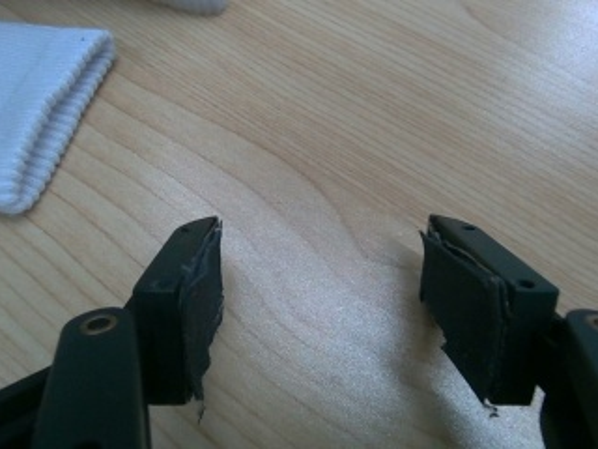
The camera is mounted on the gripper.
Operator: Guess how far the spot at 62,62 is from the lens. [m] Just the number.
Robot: 0.130
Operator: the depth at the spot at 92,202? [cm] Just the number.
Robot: 12.3
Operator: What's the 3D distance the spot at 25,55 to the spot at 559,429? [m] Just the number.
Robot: 0.176
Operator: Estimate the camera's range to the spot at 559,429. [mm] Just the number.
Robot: 64
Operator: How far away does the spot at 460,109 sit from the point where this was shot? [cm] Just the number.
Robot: 13.9
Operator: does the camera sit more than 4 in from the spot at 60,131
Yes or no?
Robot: yes
